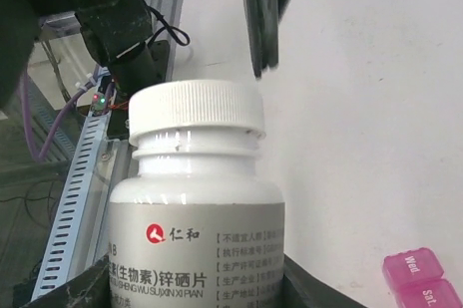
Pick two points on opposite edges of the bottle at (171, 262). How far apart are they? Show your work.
Real size ≈ 4.7 cm
Edges: (110, 262), (282, 262)
Apparent size = 282 - 110 = 172 px
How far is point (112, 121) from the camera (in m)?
0.540
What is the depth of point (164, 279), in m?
0.091
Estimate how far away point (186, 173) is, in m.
0.096
